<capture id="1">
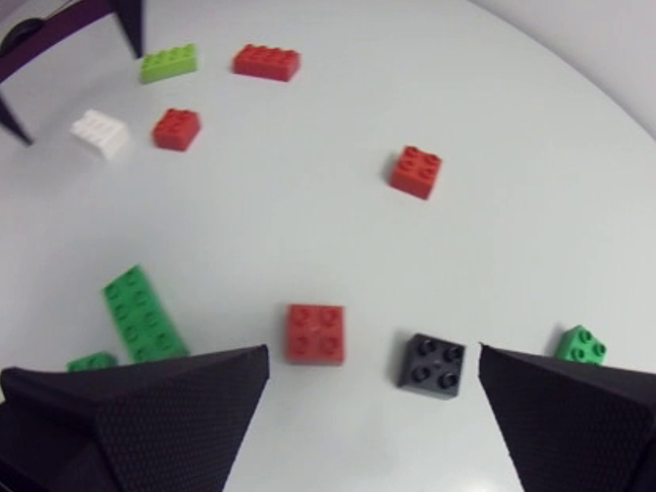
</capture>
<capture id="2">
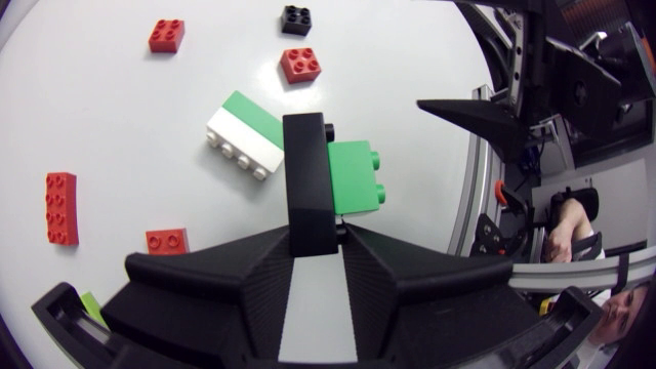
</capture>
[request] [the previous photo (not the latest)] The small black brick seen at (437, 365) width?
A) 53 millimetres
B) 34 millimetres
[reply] B
